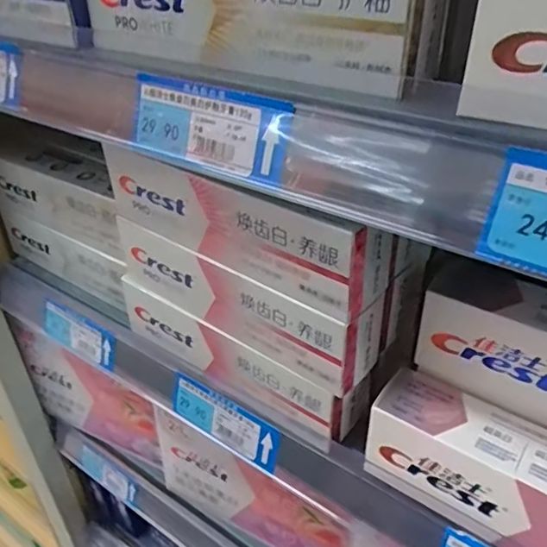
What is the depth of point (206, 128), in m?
0.265
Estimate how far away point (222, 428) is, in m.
0.404
